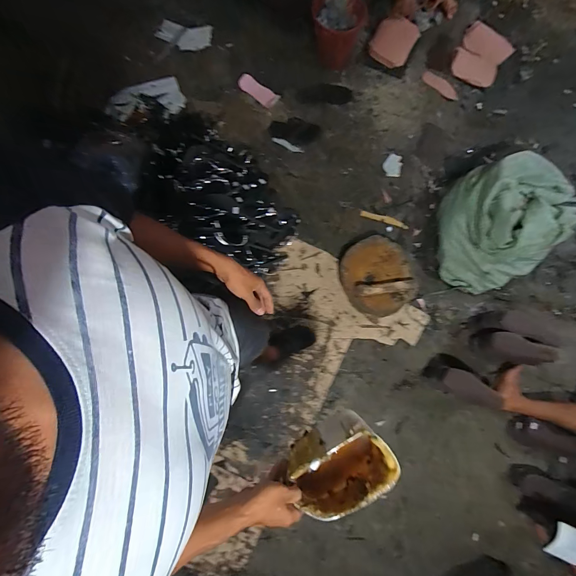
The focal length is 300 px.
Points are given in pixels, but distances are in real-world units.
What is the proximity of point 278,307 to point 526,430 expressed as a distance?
3.898 ft

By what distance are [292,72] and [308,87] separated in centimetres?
14.3

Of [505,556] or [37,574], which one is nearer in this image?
[37,574]

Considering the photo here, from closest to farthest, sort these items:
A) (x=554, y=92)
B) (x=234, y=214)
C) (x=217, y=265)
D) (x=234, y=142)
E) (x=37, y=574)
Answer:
1. (x=37, y=574)
2. (x=217, y=265)
3. (x=234, y=214)
4. (x=234, y=142)
5. (x=554, y=92)

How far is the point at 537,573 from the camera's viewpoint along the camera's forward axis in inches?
50.00

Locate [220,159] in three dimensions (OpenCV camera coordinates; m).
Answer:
(-0.307, -0.586, 1.375)

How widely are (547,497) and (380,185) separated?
1517 millimetres

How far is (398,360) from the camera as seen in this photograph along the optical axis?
138.6cm

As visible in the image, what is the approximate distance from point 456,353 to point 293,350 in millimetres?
754

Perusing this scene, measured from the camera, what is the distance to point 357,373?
1.373 m

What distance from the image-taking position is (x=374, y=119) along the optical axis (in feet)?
5.162

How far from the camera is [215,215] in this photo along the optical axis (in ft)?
3.500

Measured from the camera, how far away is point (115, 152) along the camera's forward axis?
4.490 ft

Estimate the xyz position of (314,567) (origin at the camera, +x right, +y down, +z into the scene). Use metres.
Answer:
(0.110, 1.144, 1.231)

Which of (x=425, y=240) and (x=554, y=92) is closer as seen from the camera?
(x=425, y=240)

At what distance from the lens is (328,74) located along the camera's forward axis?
1610 mm

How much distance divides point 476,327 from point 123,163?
5.764ft

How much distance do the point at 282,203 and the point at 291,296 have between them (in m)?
0.462

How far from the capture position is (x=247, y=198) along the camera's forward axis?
4.048ft

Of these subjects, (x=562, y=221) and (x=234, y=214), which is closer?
(x=234, y=214)

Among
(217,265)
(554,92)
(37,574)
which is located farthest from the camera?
(554,92)

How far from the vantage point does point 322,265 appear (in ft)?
4.682

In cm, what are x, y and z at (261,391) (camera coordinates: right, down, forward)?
(-11.9, 45.8, 133.3)
